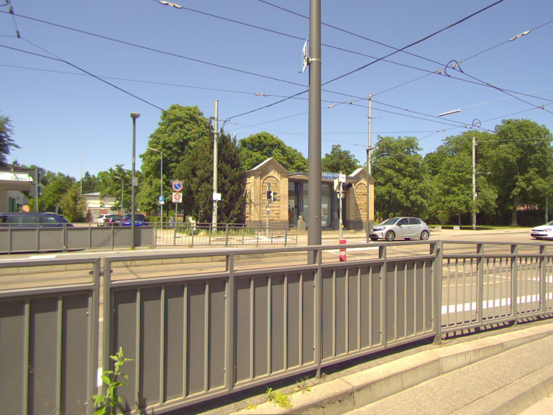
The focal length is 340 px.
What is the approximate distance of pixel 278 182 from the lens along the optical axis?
988 inches

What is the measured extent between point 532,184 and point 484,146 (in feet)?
25.3

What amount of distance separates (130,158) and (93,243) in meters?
3.08

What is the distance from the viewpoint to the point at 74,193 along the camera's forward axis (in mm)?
63435

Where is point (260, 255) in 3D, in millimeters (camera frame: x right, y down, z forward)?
(-567, 1608, 11960)

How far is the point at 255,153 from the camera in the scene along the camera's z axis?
141ft

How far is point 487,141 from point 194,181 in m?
49.3

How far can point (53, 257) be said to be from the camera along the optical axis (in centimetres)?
872

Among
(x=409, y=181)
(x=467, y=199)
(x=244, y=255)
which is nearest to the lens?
(x=244, y=255)

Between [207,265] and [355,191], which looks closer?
[207,265]

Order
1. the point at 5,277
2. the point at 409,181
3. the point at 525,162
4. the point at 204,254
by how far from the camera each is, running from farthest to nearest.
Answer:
the point at 525,162
the point at 409,181
the point at 204,254
the point at 5,277

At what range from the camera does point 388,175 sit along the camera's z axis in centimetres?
3264

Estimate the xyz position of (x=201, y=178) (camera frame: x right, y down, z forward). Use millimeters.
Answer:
(-5503, -2039, 24901)

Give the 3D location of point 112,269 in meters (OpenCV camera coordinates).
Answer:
(-4.28, 1.56, 8.89)

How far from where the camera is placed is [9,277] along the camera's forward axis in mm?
7781

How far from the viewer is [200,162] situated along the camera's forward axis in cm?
2341

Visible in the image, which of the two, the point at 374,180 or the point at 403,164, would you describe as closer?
the point at 403,164

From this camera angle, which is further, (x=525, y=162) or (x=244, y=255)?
(x=525, y=162)

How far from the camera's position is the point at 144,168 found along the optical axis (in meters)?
37.3

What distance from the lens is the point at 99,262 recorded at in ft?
30.5

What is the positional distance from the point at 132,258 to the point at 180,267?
1.51 m

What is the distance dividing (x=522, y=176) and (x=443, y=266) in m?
45.2

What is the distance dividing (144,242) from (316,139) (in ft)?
36.8
